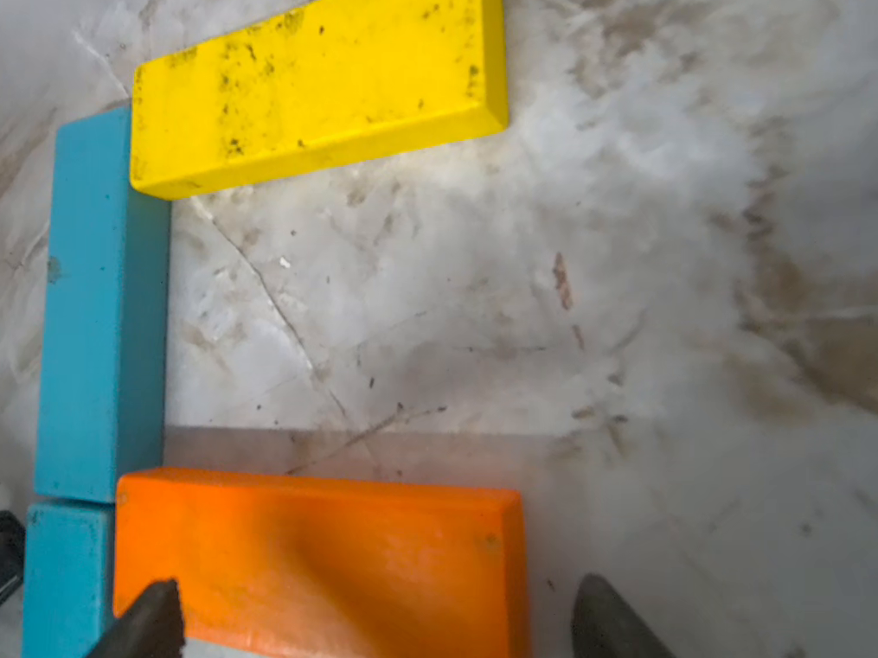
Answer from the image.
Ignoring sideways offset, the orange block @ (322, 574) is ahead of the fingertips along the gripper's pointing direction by 0.9 cm.
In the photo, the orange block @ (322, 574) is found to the left of the gripper.
